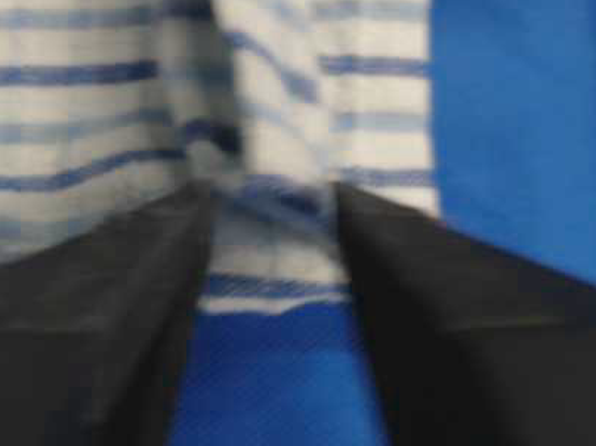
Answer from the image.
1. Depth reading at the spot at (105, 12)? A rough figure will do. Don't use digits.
twenty-one centimetres
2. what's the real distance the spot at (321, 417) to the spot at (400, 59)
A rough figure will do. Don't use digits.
eight centimetres
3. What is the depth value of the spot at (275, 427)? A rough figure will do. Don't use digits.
twenty centimetres
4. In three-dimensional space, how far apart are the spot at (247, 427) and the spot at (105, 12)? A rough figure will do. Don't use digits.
ten centimetres
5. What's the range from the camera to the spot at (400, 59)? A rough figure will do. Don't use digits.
twenty-one centimetres
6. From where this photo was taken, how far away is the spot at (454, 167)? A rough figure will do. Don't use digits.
twenty-two centimetres
